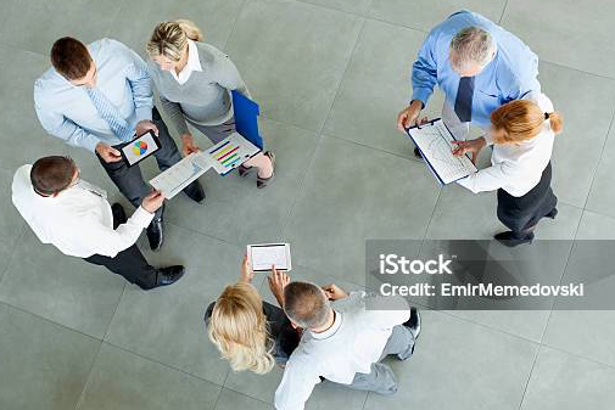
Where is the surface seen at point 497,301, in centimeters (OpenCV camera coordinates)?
(112, 57, 412)

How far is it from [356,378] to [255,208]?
1.38 metres

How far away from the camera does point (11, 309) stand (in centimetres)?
446

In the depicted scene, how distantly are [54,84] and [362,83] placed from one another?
206cm

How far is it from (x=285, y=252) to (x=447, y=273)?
3.74 feet

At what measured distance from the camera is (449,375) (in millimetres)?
4003

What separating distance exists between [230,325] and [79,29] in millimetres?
3140

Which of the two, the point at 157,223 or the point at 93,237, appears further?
the point at 157,223

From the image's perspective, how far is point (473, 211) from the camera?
4.29 metres

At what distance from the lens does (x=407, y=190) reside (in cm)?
437

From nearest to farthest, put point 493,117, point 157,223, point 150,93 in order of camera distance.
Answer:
point 493,117
point 150,93
point 157,223

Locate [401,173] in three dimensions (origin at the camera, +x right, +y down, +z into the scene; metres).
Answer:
(0.60, -0.20, 4.42)

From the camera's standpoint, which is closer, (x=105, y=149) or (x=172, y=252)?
(x=105, y=149)

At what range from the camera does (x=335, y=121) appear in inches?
181

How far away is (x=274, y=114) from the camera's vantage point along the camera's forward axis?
4647mm

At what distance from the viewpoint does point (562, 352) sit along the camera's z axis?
398 centimetres

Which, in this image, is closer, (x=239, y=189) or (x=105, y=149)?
(x=105, y=149)

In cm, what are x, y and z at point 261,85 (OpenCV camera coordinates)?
(-32, -82, 473)

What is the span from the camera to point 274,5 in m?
4.89

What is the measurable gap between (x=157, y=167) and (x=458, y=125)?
6.59ft

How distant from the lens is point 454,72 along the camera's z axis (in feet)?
10.8

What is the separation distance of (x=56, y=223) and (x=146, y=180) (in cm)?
144

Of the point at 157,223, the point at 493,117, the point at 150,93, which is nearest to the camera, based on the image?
the point at 493,117
